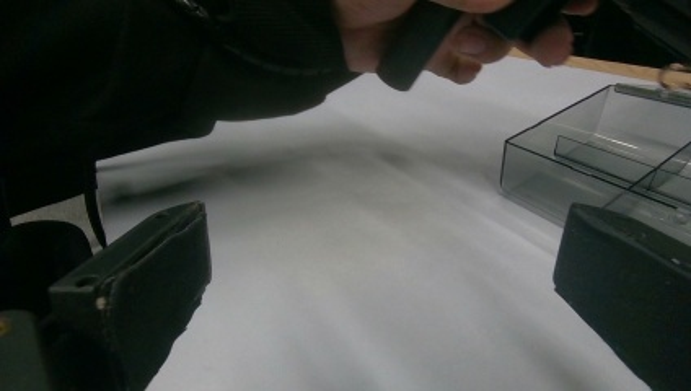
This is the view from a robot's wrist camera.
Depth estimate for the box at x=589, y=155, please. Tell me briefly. Along the camera's viewing axis, the box at x=589, y=155 is 10.4 in out.
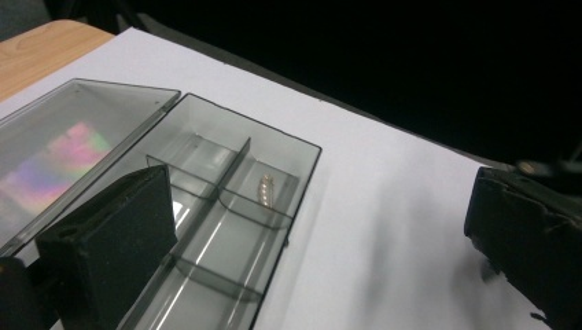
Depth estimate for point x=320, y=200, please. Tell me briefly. Along the camera's viewing axis, point x=320, y=200 is 10.5 in out.
